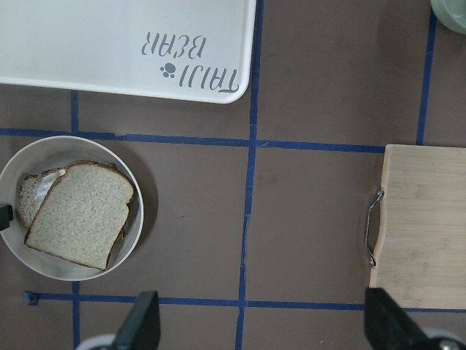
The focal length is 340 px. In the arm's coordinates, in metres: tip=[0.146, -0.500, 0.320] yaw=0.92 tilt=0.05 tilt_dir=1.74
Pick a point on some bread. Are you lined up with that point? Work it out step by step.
Bread: pixel (81, 216)
Where the gripper would land: (236, 198)
Error right in the picture ≈ -0.204 m
Error up in the picture ≈ -0.012 m
Picture right, in the arm's axes = (cos(yaw), sin(yaw)) = (cos(0.92), sin(0.92)) = (0.606, 0.796)
Picture up, in the arm's axes = (-sin(yaw), cos(yaw)) = (-0.796, 0.606)
Move = error right * picture right + error up * picture up = -0.204 * (0.606, 0.796) + (-0.012) * (-0.796, 0.606) = (-0.114, -0.170) m
New position = tip + move = (0.146, -0.500) + (-0.114, -0.170) = (0.032, -0.670) m
Distance to move = sqrt((-0.114)^2 + (-0.170)^2) = 0.205 m
Lined up (within 0.02 m)? 0.205 >= 0.02, so no
